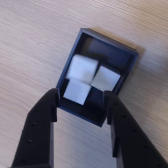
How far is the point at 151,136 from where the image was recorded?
0.140 metres

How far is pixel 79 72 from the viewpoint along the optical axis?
117 millimetres

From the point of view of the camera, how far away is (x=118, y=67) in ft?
0.426

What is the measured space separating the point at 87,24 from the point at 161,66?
0.297ft

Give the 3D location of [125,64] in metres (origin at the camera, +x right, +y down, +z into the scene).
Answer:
(0.043, -0.020, 0.127)

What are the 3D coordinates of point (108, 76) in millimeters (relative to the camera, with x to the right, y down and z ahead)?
(24, -8, 119)

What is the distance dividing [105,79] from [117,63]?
0.024m

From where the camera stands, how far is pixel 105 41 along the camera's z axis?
11.5 cm

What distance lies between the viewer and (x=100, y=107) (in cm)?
14.0

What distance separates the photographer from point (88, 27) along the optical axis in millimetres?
129

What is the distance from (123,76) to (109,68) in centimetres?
1.5

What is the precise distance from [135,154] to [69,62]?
91mm

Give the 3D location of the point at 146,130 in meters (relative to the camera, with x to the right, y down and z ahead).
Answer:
(0.073, 0.054, 0.140)

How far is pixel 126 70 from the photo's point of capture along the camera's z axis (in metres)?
0.118

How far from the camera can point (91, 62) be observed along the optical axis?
0.116m

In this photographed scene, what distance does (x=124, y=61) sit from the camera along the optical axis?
128mm

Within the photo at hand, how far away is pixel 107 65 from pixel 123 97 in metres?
0.041
